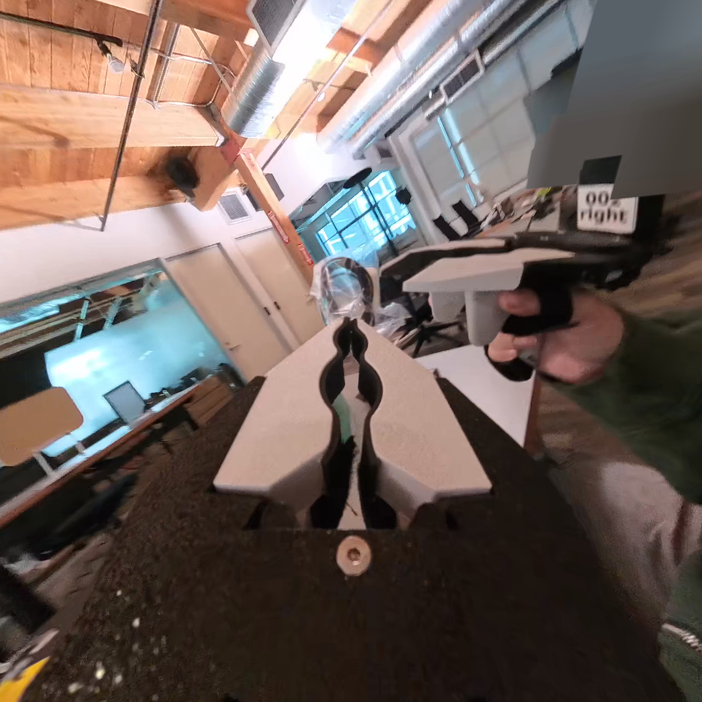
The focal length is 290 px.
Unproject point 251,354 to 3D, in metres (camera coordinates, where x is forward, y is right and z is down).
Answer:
(4.623, -1.564, 0.055)

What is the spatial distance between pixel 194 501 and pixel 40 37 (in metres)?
3.67

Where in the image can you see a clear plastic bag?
[342,290]

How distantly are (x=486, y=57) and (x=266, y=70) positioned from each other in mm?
4527

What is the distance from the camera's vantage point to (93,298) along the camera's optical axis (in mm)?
3567

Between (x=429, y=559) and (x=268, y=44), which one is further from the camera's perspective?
(x=268, y=44)

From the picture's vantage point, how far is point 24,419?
129.5 cm

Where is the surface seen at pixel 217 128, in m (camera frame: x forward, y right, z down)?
(3.466, -1.568, -2.614)

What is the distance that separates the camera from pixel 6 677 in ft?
1.58

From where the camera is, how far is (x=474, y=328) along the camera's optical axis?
18.9cm

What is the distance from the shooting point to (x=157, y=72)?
108.28 inches

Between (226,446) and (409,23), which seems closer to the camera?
(226,446)

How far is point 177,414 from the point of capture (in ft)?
5.85

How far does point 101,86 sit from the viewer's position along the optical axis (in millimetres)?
2596

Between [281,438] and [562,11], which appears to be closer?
[281,438]

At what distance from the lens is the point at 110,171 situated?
139.42 inches

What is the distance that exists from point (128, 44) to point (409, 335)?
3.54 meters

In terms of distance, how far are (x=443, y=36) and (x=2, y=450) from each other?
546.3 centimetres
